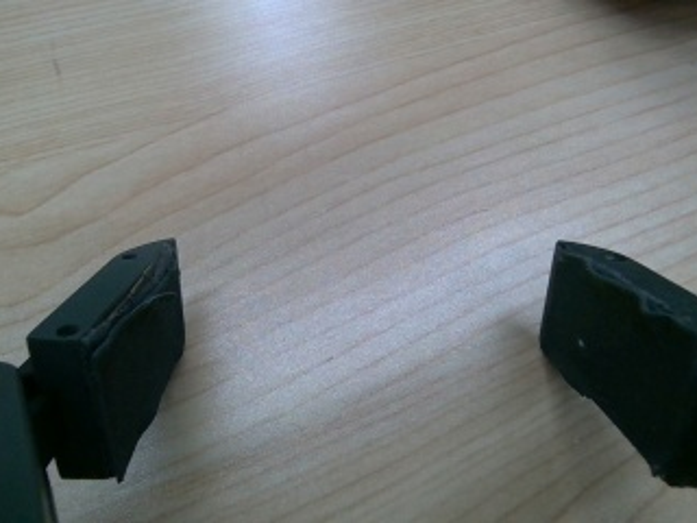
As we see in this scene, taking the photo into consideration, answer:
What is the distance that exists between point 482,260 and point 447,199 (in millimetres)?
18

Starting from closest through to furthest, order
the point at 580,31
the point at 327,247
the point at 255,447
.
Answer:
1. the point at 255,447
2. the point at 327,247
3. the point at 580,31

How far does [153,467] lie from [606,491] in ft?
0.28

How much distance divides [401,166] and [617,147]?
0.192ft

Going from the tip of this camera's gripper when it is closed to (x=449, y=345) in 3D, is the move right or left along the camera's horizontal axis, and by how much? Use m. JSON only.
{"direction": "right", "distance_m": 0.020}

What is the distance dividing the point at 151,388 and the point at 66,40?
123mm

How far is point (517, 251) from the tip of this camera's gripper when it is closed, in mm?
38

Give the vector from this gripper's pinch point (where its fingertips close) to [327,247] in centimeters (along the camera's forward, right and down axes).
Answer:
(0.1, -0.7, -0.5)

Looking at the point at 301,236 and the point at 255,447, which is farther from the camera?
the point at 301,236

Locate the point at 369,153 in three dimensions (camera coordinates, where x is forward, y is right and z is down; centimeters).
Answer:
(12.6, 0.5, -2.9)

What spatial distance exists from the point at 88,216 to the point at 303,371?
0.218 ft

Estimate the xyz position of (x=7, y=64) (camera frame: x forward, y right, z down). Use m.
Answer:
(0.134, -0.102, -0.059)

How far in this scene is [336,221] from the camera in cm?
11.6

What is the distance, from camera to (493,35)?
149mm

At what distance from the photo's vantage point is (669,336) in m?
0.06

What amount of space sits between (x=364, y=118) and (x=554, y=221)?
2.20 inches

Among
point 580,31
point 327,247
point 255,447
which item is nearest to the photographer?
point 255,447

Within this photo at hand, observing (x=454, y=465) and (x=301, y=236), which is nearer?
(x=454, y=465)

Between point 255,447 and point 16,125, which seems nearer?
point 255,447

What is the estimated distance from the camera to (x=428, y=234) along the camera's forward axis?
0.12m

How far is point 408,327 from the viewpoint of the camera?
0.345ft

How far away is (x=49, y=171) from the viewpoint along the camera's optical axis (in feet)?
0.39

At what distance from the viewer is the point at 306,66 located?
139 millimetres

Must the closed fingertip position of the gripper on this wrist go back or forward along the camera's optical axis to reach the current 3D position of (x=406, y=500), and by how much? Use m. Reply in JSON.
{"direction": "back", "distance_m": 0.022}

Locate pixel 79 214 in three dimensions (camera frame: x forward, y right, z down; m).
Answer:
(0.113, -0.067, -0.012)

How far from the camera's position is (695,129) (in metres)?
0.14

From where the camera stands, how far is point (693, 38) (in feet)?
0.50
